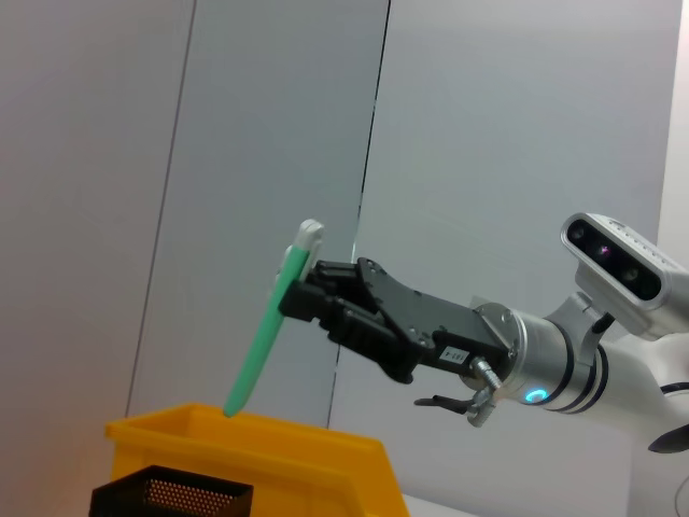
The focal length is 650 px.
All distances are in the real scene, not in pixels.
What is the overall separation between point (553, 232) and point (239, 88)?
0.446 m

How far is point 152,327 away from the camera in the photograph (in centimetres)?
62.8

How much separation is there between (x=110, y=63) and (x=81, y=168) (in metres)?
0.094

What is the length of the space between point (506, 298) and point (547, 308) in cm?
5.3

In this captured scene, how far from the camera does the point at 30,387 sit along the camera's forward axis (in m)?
0.518

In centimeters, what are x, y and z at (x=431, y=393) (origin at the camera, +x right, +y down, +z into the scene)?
(12.9, 18.2, 90.5)

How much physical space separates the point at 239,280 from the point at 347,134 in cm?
29.9

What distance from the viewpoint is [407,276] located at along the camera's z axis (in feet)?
3.079

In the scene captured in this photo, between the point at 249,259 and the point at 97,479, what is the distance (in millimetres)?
280

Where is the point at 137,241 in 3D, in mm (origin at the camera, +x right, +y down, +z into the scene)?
(-182, -18, 600)

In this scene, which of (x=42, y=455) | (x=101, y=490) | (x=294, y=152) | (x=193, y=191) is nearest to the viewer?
(x=101, y=490)

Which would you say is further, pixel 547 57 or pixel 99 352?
pixel 547 57

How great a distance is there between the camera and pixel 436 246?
927mm

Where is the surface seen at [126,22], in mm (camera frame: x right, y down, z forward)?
(-180, -205, 566)

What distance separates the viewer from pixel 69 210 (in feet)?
1.749

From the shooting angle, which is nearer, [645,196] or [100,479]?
[100,479]

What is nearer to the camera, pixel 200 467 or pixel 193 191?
pixel 200 467

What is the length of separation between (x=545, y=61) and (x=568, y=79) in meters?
0.041

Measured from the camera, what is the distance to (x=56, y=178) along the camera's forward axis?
1.706 feet

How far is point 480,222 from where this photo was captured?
90.5 cm

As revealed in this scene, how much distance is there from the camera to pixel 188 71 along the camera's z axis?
64.0 cm

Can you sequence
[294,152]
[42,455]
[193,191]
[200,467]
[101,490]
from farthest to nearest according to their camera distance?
1. [294,152]
2. [193,191]
3. [42,455]
4. [200,467]
5. [101,490]

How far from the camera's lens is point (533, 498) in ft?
2.750
